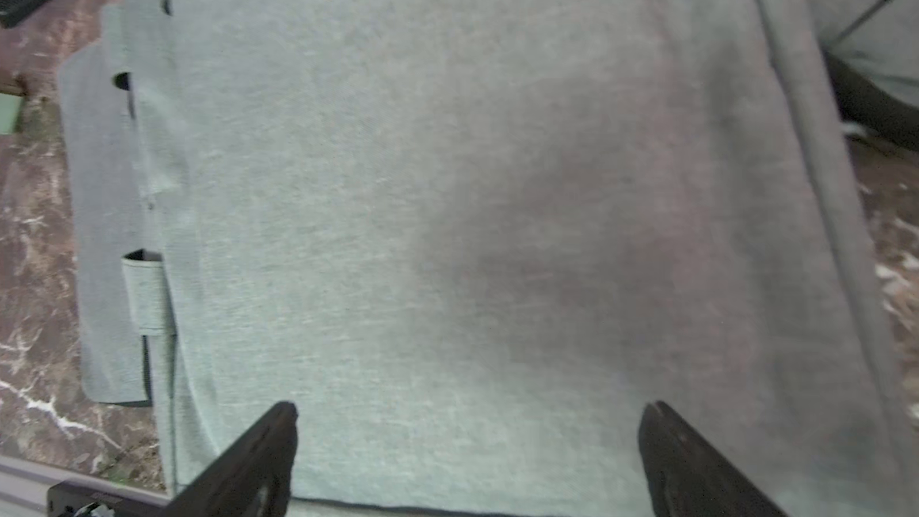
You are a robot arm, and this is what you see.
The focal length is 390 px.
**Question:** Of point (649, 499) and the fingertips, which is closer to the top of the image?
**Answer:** The fingertips

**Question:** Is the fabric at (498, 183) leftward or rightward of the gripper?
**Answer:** Right

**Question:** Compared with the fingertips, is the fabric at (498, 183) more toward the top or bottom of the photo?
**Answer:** Top

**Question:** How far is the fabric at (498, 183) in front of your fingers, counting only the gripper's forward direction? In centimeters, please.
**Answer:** 6.4 cm

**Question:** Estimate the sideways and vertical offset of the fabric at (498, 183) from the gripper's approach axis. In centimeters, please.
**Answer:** Right by 1.0 cm / up by 3.2 cm

